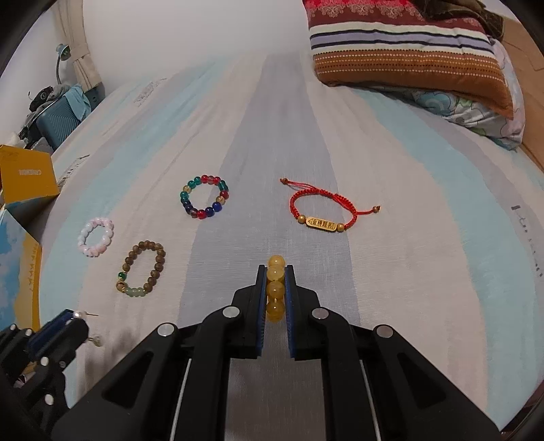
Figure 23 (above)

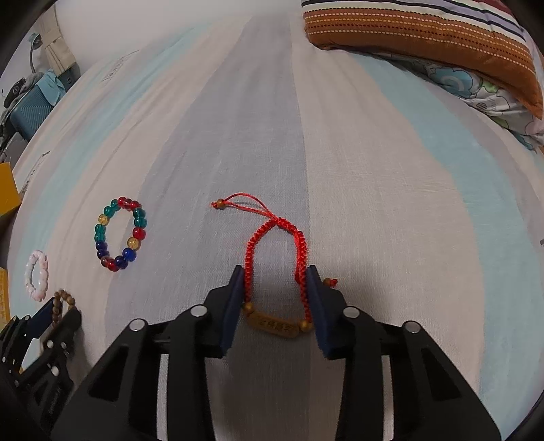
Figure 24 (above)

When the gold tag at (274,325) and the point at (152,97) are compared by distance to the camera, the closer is the gold tag at (274,325).
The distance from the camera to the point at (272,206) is 14.8 centimeters.
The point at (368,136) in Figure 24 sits 18.8 centimeters from the camera.
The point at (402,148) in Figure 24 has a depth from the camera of 17.9 centimeters.
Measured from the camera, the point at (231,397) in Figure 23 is 11.1 centimeters away.
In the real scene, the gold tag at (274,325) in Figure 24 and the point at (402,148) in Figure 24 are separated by 19.9 centimeters, point to point.
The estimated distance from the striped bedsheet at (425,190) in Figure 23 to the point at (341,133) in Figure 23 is 17.4 centimeters.
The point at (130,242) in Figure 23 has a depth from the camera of 19.7 centimeters.
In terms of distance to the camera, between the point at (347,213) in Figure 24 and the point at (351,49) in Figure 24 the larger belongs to the point at (351,49) in Figure 24.
